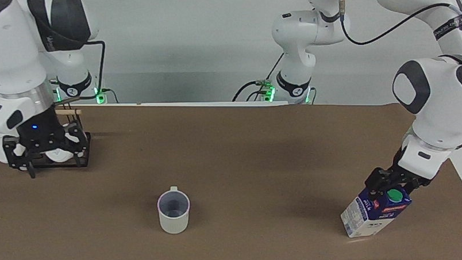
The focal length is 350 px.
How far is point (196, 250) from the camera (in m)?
0.931
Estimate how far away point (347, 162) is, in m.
1.107
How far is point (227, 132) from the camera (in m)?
1.182
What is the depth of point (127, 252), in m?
0.925
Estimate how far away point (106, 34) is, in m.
1.689
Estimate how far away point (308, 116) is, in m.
1.218
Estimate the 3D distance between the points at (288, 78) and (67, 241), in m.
0.935
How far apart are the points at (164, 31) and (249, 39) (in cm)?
42.4
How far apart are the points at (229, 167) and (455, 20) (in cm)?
63.0
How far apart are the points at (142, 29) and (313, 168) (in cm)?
107.3
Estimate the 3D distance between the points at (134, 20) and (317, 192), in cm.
115.1
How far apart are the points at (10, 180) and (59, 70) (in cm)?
42.1
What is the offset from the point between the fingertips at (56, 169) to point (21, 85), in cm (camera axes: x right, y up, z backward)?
1.8, 12.7, 19.1
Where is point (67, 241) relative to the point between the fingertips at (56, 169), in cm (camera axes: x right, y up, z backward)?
-4.5, -18.9, -20.2
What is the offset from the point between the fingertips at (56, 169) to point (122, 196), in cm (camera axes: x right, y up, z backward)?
8.4, -7.4, -29.2
